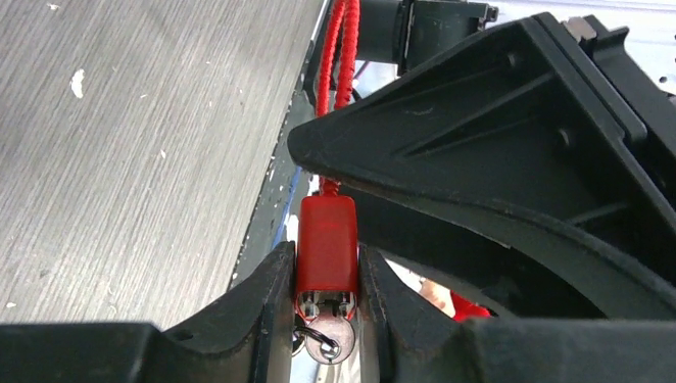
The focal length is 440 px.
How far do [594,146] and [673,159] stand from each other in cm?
1.8

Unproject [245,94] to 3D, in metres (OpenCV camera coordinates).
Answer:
(-0.063, -0.066, 0.298)

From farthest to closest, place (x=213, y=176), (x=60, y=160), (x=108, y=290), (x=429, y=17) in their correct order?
(x=429, y=17), (x=213, y=176), (x=108, y=290), (x=60, y=160)

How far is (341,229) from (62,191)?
4.43 inches

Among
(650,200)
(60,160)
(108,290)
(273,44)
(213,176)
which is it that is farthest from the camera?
(273,44)

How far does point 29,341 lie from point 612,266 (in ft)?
0.352

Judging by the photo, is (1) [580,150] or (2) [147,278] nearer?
(1) [580,150]

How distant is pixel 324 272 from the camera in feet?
0.407

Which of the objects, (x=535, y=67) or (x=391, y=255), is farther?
(x=391, y=255)

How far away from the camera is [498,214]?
113 mm

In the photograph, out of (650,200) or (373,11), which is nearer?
(650,200)

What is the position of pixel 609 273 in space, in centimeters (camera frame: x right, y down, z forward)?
(6.1, 1.9, 10.0)

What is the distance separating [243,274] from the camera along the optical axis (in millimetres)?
348

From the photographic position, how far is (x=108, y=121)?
7.18 inches

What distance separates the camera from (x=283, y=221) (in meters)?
0.409

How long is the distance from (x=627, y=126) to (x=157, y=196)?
0.656ft

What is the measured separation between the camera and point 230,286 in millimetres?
328

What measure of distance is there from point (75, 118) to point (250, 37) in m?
0.152

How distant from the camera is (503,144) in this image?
129mm

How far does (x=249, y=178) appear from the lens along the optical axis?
1.081ft

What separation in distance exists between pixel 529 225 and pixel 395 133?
4.8cm

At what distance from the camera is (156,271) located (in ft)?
0.768

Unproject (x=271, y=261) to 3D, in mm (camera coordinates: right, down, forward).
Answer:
(-18, 19, 120)
